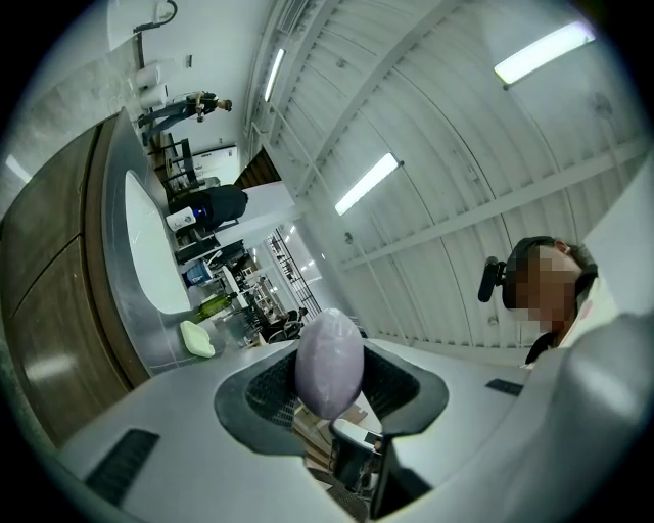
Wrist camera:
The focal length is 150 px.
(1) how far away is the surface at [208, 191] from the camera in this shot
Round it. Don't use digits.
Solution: one hundred thirty-four centimetres
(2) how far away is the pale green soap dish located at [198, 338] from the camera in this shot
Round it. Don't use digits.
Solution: thirty-one centimetres
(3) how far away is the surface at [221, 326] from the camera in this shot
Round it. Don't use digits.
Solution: two hundred thirty centimetres
